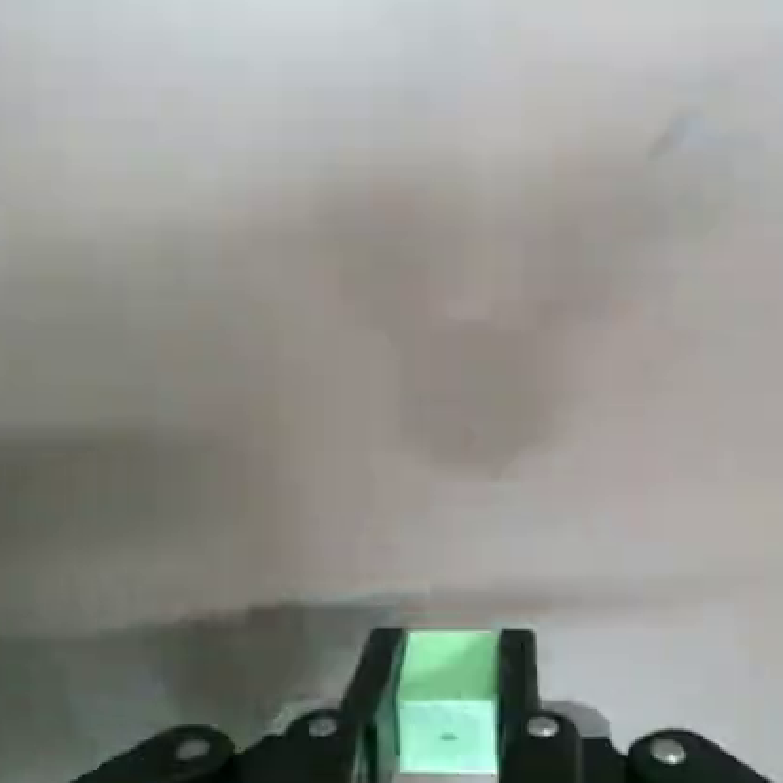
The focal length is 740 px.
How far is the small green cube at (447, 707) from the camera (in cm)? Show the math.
Physical size ≈ 2.6 cm
Edge pixels: (447, 632), (447, 774)
Apparent size = 774 - 632 = 142 px
Distance from the camera = focal length * physical size / apparent size = 740 * 2.6 / 142 = 13.5 cm
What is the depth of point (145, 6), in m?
0.150
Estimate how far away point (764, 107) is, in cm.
15.4
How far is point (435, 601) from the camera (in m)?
0.196
